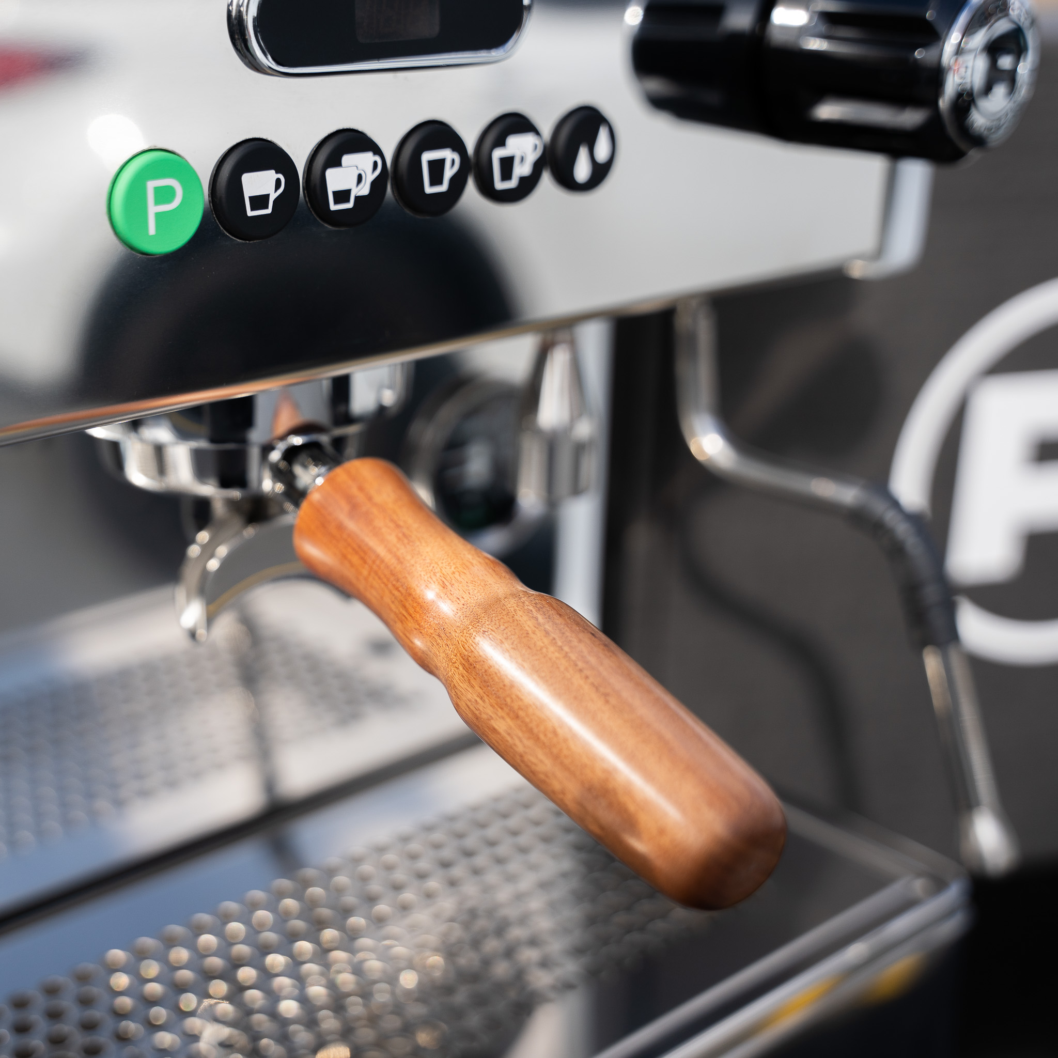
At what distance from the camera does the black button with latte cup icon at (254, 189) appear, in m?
The estimated depth of the black button with latte cup icon at (254, 189) from the camera is 0.394 metres.
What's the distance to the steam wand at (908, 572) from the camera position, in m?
From the viewpoint of this photo, the steam wand at (908, 572) is 0.563 metres away.
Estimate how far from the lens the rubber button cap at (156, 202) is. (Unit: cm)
The rubber button cap at (156, 202) lies at roughly 38.2 centimetres from the camera.
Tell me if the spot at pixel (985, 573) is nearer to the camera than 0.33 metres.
no
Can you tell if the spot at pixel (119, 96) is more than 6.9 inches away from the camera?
yes
